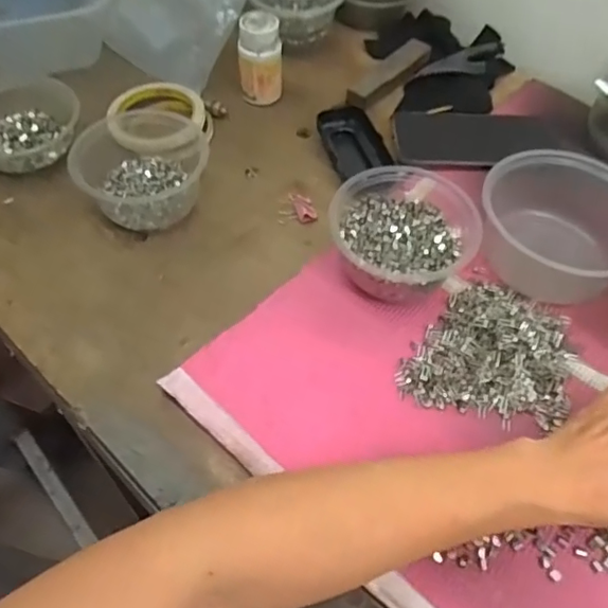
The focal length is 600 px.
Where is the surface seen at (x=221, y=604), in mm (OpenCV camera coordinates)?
(-39, 144, 288)

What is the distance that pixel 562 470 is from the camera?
34.8 centimetres

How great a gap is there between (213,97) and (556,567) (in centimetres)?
52.6

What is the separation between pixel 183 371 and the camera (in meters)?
0.44

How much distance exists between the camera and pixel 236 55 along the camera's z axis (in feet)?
2.04

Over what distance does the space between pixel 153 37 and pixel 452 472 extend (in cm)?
57.4

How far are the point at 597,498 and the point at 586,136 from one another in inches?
16.23

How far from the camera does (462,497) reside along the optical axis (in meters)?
0.33

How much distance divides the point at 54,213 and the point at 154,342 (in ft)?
0.59

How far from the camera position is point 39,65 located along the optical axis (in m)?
0.66

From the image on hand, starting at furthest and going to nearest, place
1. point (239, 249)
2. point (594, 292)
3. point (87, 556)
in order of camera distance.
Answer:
point (239, 249) > point (594, 292) > point (87, 556)

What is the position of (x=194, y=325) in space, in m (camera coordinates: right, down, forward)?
(-0.090, 0.018, 0.492)

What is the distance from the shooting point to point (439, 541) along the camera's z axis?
1.049ft

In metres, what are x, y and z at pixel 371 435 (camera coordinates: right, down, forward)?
(0.048, 0.095, 0.432)

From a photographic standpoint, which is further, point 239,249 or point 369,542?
point 239,249

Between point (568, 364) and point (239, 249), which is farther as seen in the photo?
point (239, 249)

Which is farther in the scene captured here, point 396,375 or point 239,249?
point 239,249

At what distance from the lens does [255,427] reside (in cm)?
43.3

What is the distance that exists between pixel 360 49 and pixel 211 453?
50.3 centimetres

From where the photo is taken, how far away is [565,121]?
24.89 inches

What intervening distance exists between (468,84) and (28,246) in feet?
1.57

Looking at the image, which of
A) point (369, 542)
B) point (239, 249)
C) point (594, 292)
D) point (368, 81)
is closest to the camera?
point (369, 542)

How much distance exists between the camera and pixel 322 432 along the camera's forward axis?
1.417 feet
